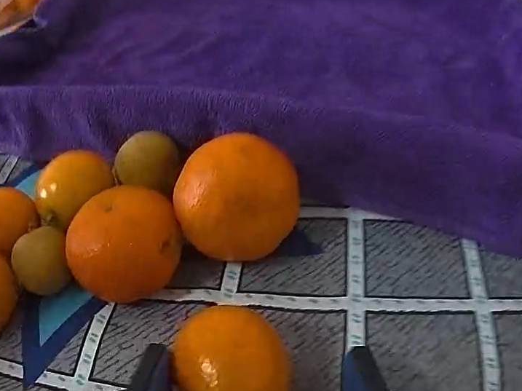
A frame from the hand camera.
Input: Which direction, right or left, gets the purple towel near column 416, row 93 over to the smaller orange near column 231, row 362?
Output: left
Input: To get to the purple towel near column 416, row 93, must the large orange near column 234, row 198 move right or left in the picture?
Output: right
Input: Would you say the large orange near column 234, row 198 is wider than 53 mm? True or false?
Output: false
